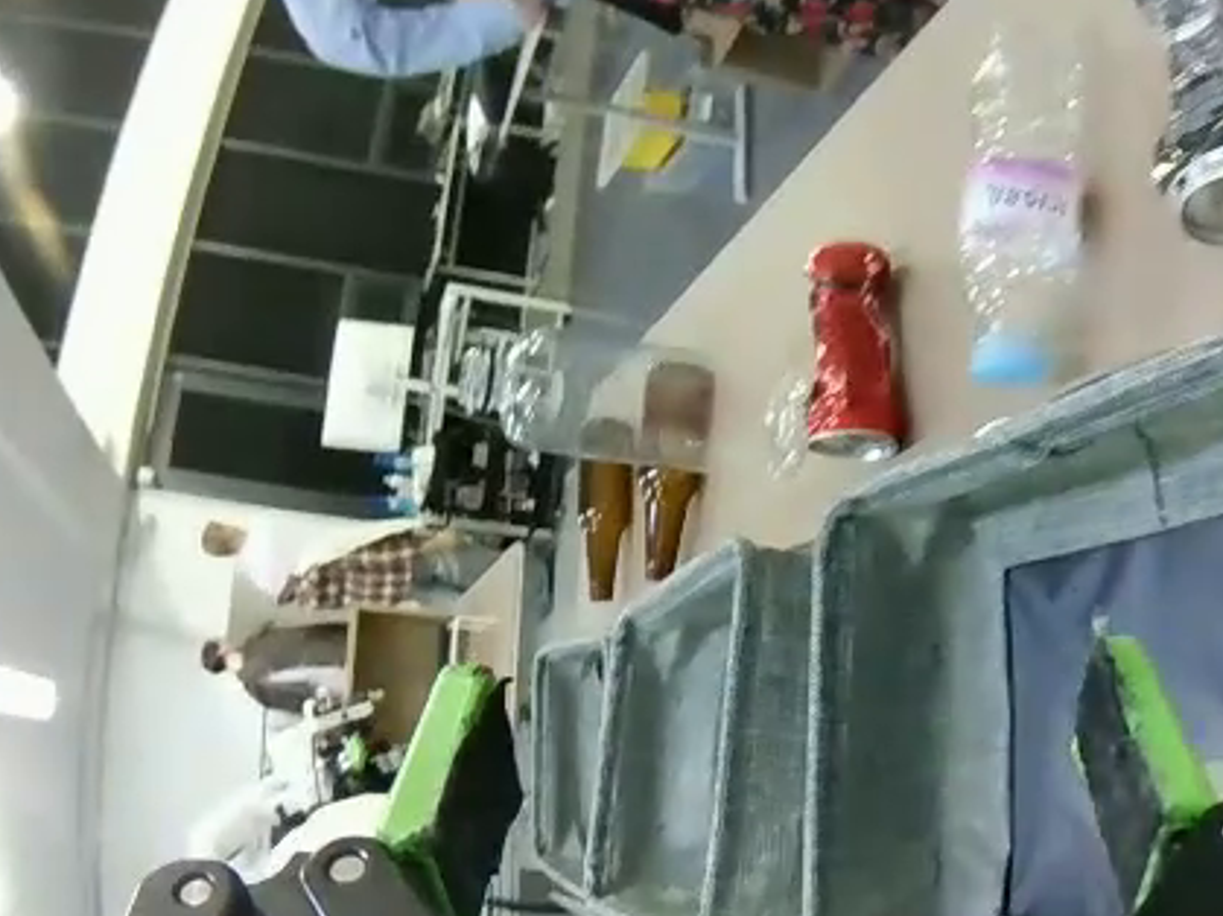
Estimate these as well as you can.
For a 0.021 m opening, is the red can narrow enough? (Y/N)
N
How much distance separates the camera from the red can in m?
approx. 0.578 m
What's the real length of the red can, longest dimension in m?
approx. 0.122 m
